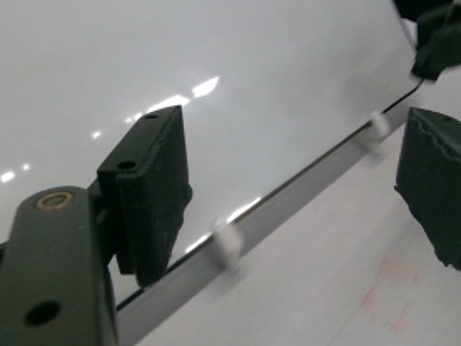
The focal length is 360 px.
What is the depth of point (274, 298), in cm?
21.9
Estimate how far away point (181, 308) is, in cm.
20.9
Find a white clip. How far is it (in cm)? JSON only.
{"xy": [226, 234], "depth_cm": 21.0}
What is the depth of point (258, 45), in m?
0.253
